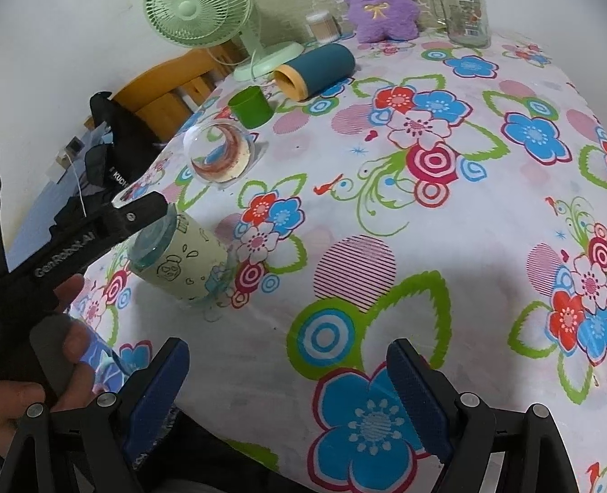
depth at pixel column 288, row 225: 240 millimetres
depth at pixel column 101, row 232: 109 millimetres
depth at pixel column 210, row 366: 193 millimetres
depth at pixel column 148, row 307: 255 millimetres
depth at pixel column 242, row 36: 473 millimetres
depth at pixel column 318, row 318: 184 millimetres
pixel column 206, row 88 depth value: 723 millimetres
straight-line distance pixel column 318, row 318 to pixel column 206, row 88: 820 millimetres
